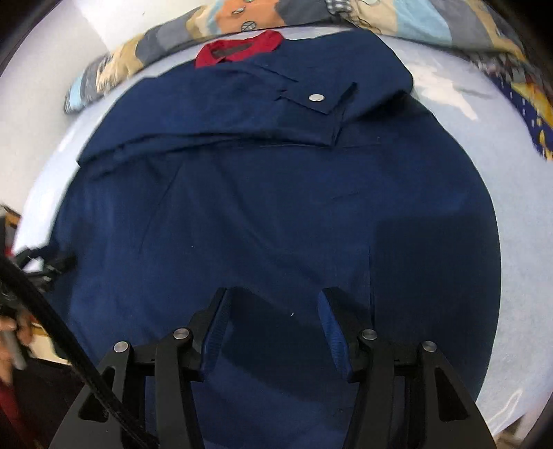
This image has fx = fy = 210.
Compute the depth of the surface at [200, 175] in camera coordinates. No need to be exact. 15 cm.
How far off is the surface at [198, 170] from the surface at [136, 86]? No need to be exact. 43 cm.
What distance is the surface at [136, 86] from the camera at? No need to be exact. 32 cm.
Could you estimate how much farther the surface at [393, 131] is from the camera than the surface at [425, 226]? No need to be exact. 3 cm.
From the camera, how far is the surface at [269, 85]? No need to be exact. 18 cm.
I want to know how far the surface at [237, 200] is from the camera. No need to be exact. 14 cm.
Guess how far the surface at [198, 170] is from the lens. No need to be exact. 15 cm.
